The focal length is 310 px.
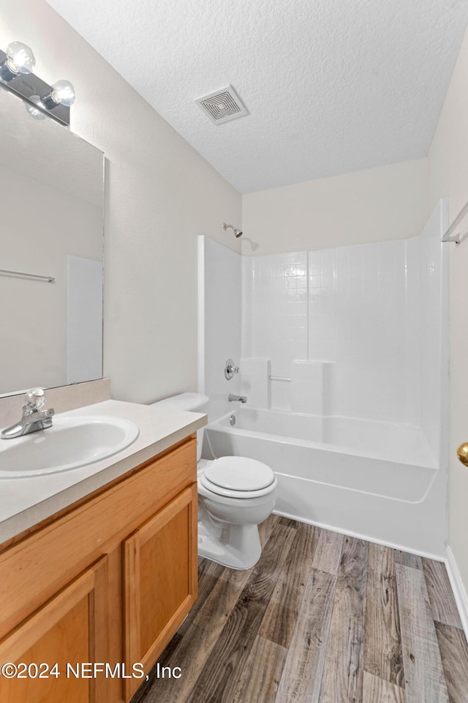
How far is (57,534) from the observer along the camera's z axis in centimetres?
68

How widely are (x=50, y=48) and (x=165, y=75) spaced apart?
539mm

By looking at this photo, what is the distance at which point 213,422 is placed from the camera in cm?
237

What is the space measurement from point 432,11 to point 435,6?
0.02 metres

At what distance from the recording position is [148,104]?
1763 mm

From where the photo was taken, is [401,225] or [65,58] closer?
[65,58]

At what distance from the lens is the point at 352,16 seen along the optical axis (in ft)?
4.19

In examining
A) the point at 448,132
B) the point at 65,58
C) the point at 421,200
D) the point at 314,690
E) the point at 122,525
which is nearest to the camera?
the point at 122,525

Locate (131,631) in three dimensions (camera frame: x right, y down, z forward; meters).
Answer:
(-0.28, 0.77, 0.86)

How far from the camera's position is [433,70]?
5.01ft

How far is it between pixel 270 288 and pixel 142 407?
188 cm

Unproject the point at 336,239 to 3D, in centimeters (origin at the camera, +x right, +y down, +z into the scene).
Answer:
(86, -93, 261)

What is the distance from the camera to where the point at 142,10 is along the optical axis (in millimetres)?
1267

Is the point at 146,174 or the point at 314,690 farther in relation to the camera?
the point at 146,174

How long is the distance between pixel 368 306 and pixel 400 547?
64.9 inches

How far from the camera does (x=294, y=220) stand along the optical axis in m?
2.77

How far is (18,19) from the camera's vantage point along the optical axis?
114 centimetres

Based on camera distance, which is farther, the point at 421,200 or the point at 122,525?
the point at 421,200

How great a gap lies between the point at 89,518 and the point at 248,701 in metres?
0.84

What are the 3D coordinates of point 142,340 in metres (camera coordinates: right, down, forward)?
(-0.51, -0.06, 1.76)

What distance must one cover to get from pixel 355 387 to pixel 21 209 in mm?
2422

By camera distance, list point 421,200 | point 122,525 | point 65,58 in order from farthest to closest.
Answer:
point 421,200 → point 65,58 → point 122,525

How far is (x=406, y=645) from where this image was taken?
3.85 ft
